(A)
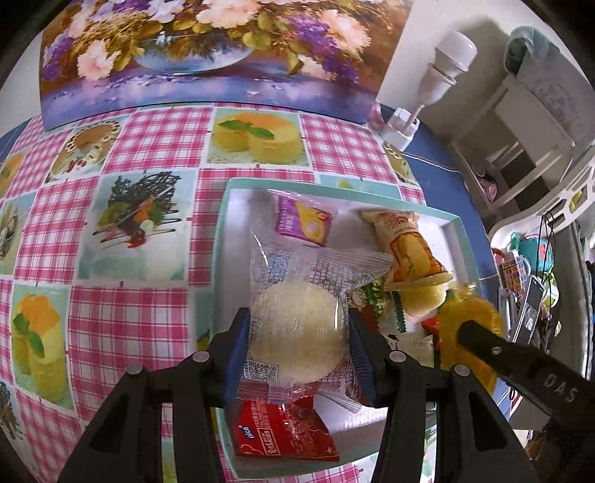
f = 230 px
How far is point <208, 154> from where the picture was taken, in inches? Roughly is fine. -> Roughly 9 in from the viewpoint.
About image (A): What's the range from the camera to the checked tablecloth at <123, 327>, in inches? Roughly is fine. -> About 5 in.
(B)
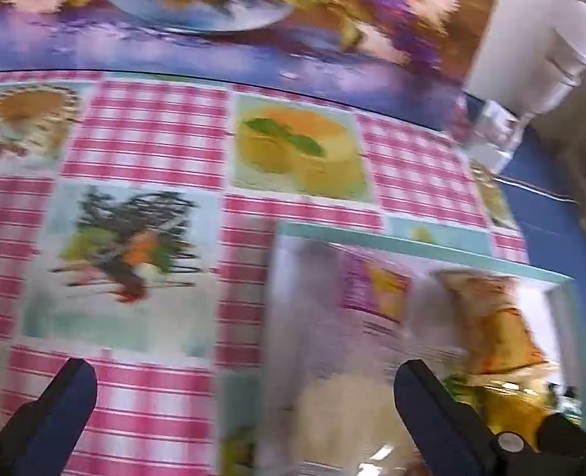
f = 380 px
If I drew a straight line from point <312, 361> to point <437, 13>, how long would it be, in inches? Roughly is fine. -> They're about 13 in apart.
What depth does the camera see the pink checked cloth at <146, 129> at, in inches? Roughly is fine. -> About 11 in from the camera.
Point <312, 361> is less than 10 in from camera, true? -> Yes.
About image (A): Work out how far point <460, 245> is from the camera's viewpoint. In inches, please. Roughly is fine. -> 10 in or so.
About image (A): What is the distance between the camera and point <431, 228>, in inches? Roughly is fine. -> Roughly 10 in from the viewpoint.
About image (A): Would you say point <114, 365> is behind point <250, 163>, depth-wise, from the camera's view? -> No.
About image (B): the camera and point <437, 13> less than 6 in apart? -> No.
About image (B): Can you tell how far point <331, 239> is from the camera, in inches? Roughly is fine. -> I'd say 10 in.
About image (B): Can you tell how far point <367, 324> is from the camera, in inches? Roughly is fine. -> Its depth is about 8 in.
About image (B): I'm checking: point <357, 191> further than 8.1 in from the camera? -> Yes.
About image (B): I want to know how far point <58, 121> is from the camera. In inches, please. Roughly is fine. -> It's roughly 10 in from the lens.
